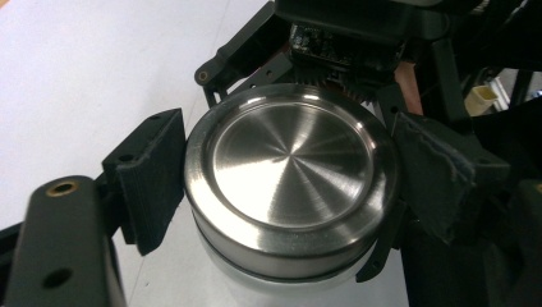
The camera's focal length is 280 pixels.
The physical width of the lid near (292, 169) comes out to 64 mm.
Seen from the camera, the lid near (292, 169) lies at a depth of 86 mm.
